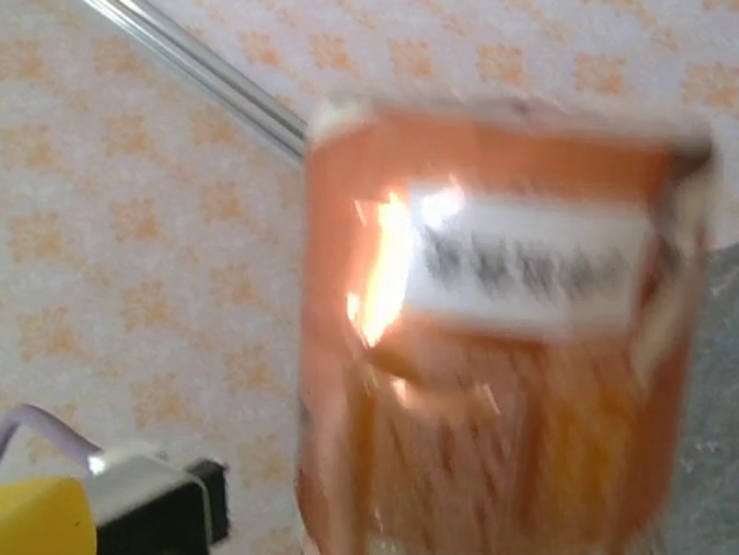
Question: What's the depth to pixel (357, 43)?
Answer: 0.715 metres

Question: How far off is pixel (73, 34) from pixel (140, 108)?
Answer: 0.103 metres

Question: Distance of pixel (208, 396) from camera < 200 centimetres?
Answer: yes

